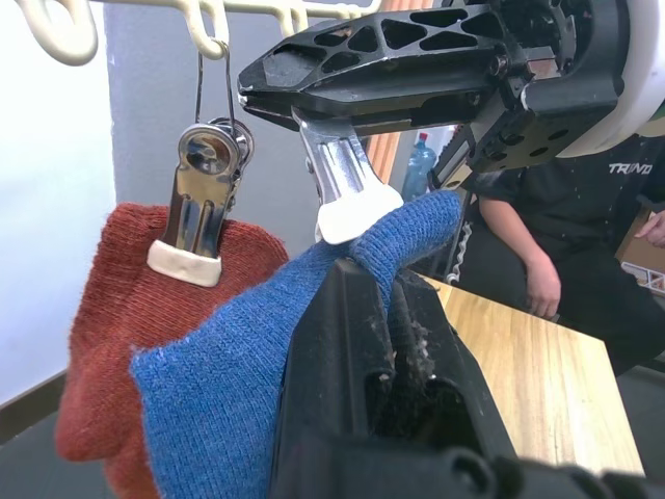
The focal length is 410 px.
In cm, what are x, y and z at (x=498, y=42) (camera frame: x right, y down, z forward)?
(4.5, -5.6, 10.9)

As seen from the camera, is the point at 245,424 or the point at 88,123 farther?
the point at 88,123

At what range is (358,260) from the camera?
86 mm

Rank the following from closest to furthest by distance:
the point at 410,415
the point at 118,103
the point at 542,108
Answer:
the point at 410,415 → the point at 542,108 → the point at 118,103

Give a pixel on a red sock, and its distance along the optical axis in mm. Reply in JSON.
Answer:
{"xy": [147, 300], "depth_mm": 137}

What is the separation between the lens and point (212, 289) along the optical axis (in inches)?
5.58

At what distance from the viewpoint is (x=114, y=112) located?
2.486ft

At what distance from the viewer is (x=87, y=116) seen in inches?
29.47

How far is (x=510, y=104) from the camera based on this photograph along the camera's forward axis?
4.30 inches

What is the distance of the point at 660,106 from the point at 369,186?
0.086 m

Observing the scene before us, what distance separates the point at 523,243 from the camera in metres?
0.903

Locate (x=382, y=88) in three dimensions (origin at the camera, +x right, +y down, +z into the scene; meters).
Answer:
(0.014, -0.044, 0.110)

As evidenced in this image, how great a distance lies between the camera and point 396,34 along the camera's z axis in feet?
0.367

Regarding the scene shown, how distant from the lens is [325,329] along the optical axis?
2.73 inches

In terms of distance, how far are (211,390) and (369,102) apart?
0.080 meters

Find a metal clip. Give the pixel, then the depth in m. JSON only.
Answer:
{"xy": [335, 182], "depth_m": 0.108}

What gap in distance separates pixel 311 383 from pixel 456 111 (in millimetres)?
99

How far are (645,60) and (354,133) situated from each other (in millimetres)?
77

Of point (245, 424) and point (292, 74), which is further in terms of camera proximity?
point (292, 74)
